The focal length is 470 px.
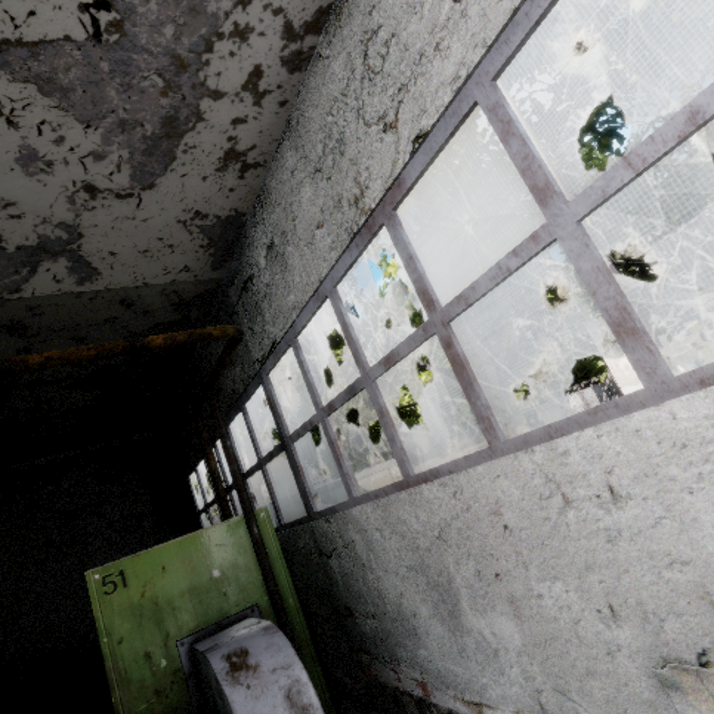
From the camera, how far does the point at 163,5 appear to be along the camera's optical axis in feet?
12.6

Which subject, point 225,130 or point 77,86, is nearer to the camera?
point 77,86

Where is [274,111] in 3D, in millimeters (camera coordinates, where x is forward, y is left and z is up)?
(5304, 947, 2738)

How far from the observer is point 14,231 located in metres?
5.27

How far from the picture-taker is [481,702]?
451 centimetres

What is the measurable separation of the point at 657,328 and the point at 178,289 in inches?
289

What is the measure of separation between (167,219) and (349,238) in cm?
282

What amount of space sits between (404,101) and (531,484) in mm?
3189

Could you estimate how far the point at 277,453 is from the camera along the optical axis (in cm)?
765

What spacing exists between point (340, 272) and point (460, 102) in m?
2.11

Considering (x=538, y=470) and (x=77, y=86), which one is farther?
(x=77, y=86)

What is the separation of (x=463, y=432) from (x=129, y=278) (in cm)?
1593

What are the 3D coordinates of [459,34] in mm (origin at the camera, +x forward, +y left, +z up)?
(3436, -697, 2250)

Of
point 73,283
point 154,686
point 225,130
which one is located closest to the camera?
point 154,686

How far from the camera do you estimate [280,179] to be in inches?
231

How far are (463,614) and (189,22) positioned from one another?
5864mm

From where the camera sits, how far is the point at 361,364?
17.1 feet

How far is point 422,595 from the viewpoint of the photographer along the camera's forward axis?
498 cm

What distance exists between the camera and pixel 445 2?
3479 millimetres

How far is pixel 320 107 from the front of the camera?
4.92m

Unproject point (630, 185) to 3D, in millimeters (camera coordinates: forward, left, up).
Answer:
(2849, -1539, 970)

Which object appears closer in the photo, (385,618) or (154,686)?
(154,686)

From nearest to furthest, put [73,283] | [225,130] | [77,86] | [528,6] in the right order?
1. [528,6]
2. [77,86]
3. [225,130]
4. [73,283]
